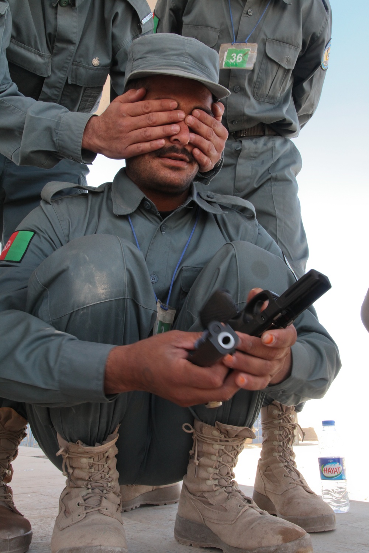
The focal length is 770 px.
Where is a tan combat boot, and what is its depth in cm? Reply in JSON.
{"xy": [286, 475], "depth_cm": 160.4}
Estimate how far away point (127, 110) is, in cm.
157.7
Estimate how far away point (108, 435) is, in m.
1.35
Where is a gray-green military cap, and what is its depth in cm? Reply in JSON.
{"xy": [175, 60], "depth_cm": 163.1}
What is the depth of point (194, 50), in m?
1.66
